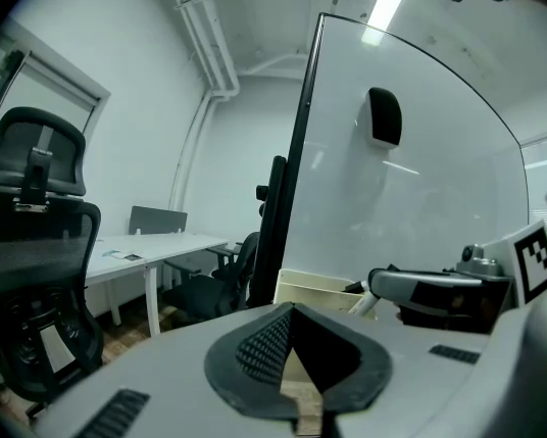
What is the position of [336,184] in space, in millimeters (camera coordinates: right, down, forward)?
(97, -55, 226)

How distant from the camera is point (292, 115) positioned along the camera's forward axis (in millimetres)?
1809

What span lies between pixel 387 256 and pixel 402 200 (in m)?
0.10

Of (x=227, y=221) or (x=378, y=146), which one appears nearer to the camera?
(x=378, y=146)

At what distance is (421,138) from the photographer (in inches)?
8.25

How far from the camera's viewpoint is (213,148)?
6.467ft

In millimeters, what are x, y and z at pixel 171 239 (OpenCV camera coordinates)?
(-953, 180, 1320)

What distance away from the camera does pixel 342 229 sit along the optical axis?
222mm

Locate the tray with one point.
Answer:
(316, 286)

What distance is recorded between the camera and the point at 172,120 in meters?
1.52

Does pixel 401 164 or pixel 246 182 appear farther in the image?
pixel 246 182

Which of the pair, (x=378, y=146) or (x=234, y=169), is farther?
(x=234, y=169)

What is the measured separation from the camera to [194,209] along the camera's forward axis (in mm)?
1969

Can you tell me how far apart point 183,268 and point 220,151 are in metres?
1.64

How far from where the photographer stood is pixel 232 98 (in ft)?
6.49

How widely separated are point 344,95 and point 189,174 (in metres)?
2.14

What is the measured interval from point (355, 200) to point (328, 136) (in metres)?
0.12

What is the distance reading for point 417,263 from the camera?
0.669 feet
